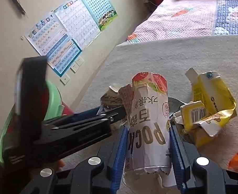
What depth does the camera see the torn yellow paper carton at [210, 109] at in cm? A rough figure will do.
about 17 cm
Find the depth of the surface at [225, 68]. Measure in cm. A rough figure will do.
about 21 cm
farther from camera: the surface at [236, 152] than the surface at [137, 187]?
yes
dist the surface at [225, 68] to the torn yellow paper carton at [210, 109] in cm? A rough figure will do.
about 9 cm
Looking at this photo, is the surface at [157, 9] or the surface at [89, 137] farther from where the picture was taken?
the surface at [157, 9]
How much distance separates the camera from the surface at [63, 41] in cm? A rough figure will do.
about 150 cm
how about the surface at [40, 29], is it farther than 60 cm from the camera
yes
